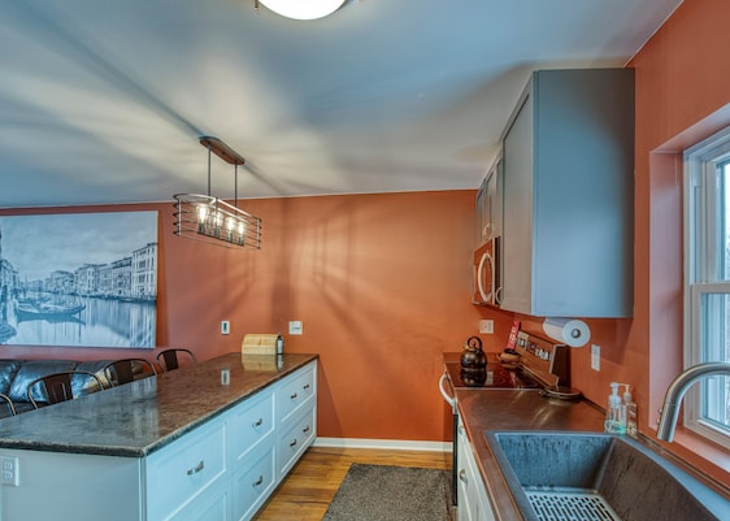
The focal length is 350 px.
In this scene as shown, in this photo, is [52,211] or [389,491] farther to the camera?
[52,211]

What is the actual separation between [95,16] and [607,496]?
2.31 meters

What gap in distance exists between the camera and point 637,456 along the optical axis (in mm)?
1054

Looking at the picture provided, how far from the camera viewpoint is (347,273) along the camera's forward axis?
3.18 metres

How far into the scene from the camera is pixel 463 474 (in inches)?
62.0

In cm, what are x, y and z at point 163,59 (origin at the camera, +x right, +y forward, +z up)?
(-75, 139, 76)

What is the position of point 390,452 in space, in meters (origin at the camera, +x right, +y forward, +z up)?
(0.23, 2.93, -1.66)

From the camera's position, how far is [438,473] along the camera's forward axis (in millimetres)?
2563

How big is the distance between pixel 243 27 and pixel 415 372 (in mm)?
2647

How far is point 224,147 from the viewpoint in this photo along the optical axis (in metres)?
2.15

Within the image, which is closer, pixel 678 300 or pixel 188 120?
pixel 678 300

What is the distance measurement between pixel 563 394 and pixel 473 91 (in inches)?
58.2

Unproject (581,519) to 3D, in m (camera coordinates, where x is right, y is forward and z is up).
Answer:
(0.68, 1.01, -0.81)

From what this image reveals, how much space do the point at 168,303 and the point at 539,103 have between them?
3482 millimetres

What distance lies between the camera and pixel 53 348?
3.64 meters

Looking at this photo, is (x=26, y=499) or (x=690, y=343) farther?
(x=26, y=499)

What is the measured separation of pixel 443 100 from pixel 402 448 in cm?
274

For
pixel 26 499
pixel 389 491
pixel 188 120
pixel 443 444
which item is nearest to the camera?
pixel 26 499

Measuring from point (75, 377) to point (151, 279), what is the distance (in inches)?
41.7

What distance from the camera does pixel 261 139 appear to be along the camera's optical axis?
2.08m

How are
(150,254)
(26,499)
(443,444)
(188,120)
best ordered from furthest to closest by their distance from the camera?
(150,254) → (443,444) → (188,120) → (26,499)

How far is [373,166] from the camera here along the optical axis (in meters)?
2.53

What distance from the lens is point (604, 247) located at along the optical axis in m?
1.30
